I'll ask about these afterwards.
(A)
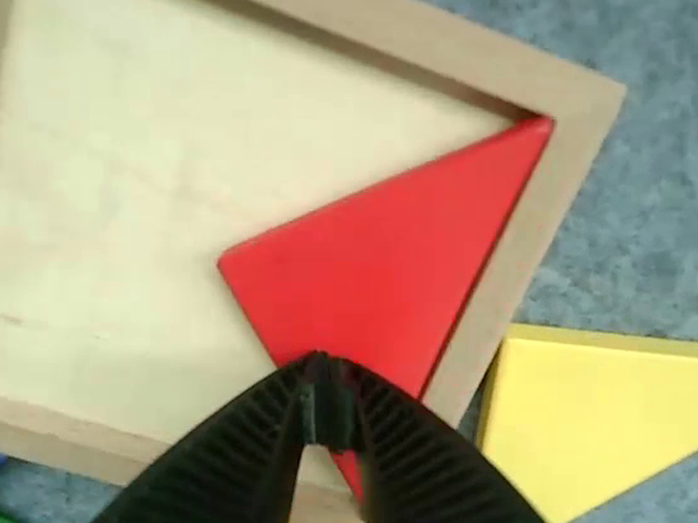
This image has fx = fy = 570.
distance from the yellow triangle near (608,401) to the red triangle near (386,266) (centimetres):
5.7
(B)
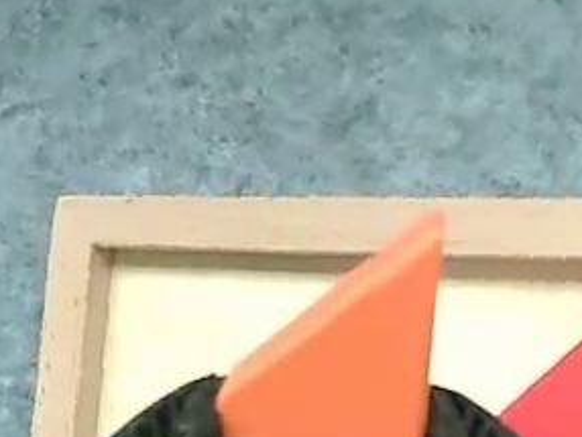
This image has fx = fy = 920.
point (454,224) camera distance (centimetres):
15.3
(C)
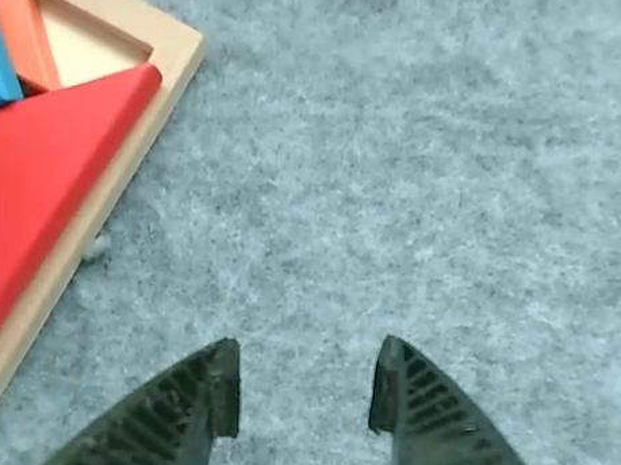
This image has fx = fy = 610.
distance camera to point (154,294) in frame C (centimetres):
15.6
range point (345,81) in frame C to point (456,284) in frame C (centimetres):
6.2
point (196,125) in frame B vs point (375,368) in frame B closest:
point (375,368) in frame B
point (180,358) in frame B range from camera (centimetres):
17.6
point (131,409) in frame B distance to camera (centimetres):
17.8
